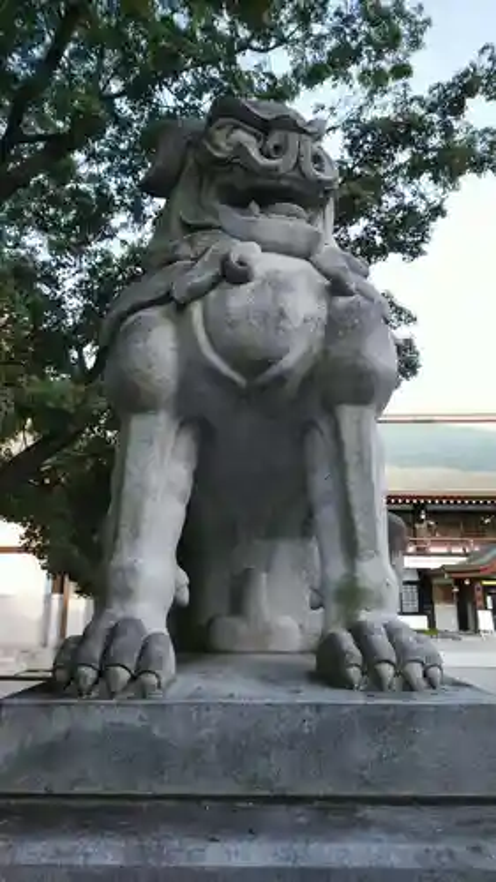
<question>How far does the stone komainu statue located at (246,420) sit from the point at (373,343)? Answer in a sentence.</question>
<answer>My estimate is 39 cm.</answer>
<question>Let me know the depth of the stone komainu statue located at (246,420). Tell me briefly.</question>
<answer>Roughly 305 cm.</answer>
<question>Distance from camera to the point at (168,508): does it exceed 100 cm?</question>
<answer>Yep.</answer>
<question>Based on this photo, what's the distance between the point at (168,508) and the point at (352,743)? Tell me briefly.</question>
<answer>Roughly 78 cm.</answer>
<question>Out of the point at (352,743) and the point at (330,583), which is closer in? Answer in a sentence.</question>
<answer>The point at (352,743) is nearer.</answer>
